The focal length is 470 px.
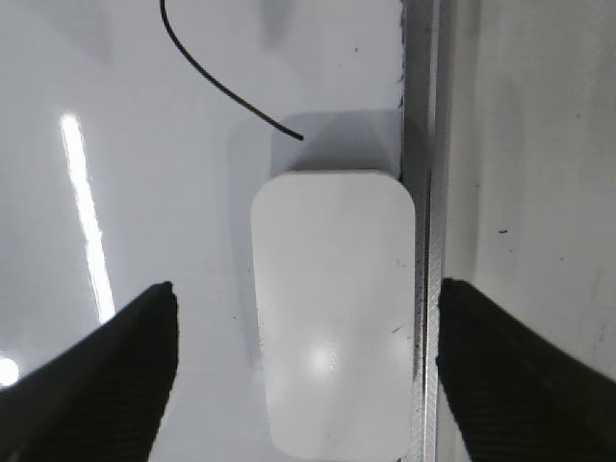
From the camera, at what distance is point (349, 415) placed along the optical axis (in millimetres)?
202

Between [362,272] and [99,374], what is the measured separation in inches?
4.54

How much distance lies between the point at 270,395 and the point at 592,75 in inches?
7.20

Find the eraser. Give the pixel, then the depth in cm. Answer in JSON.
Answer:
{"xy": [331, 307], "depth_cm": 18.5}

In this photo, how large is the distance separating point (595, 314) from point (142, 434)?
0.21 meters

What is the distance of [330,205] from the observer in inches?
6.87

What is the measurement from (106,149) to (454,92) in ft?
0.49

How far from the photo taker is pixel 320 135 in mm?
192

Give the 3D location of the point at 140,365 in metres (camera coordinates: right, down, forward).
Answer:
(-0.032, 0.029, 0.090)

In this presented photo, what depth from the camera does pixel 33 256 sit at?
0.754 feet

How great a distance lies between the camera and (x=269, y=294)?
0.19 m

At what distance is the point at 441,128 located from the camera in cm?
18.7

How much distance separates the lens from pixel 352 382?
0.20 meters

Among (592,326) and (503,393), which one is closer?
(503,393)

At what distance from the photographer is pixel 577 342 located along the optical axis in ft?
0.73

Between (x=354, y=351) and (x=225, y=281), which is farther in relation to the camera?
(x=225, y=281)

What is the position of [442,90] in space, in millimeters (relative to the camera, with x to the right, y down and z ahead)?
(51, -48, 184)

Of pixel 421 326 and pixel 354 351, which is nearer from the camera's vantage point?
pixel 354 351
